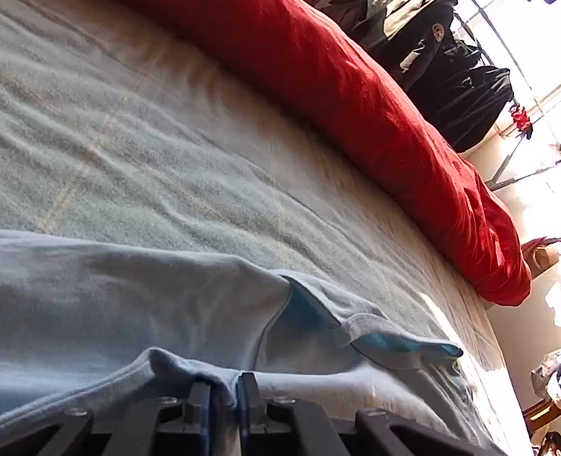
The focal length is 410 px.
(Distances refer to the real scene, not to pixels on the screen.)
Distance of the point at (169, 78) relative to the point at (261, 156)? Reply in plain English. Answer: I'd say 4.8 inches.
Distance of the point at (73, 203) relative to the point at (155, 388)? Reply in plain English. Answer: I'd say 4.5 inches.
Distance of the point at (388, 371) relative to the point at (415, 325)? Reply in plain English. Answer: I'd say 5.6 inches.
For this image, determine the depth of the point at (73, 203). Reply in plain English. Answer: 7.5 inches.
